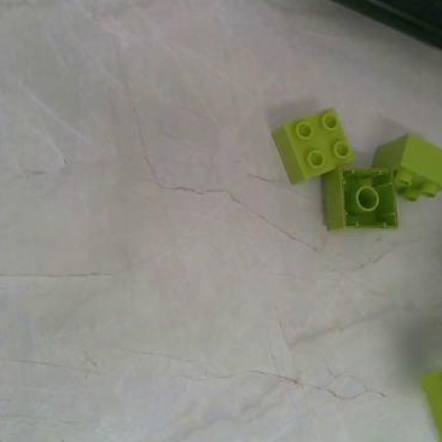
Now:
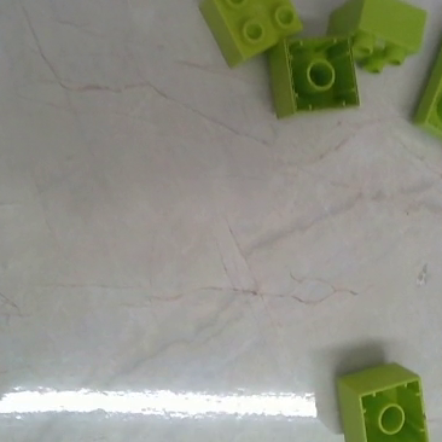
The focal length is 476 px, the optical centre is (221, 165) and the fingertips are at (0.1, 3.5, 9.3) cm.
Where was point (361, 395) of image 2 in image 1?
out of view
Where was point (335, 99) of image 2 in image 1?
[377, 220]
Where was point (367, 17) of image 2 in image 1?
[408, 156]
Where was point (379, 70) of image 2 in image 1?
[415, 199]
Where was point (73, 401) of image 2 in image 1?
out of view
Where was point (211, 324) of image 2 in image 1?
[256, 405]
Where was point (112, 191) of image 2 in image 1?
[187, 275]
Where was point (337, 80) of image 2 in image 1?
[380, 204]
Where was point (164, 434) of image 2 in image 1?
out of view
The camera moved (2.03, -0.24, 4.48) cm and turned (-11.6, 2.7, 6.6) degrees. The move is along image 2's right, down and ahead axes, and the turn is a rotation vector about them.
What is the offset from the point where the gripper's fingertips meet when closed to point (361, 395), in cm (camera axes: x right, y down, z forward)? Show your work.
Match in image 1: out of view, so can't triangulate
Estimated depth: about 20.3 cm
Right of the camera = (x - centre x) * depth / focal length = (361 - 221) * 20.3 / 476 = 6.0 cm
Down from the camera = (y - centre y) * depth / focal length = (395 - 165) * 20.3 / 476 = 9.8 cm
Offset = (right, down, depth) - fingertips = (6.0, 9.8, 20.3) - (0.1, 3.5, 9.3) = (5.9, 6.3, 11.0) cm
Would the fingertips close on that exact spot? no
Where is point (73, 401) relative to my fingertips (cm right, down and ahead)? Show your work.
Match in image 1: out of view, so can't triangulate
Estimated depth: about 19.0 cm
Right of the camera = (x - centre x) * depth / focal length = (73 - 221) * 19.0 / 476 = -5.9 cm
Down from the camera = (y - centre y) * depth / focal length = (401 - 165) * 19.0 / 476 = 9.4 cm
Offset = (right, down, depth) - fingertips = (-5.9, 9.4, 19.0) - (0.1, 3.5, 9.3) = (-6.0, 5.9, 9.7) cm
Would the fingertips close on that exact spot? no
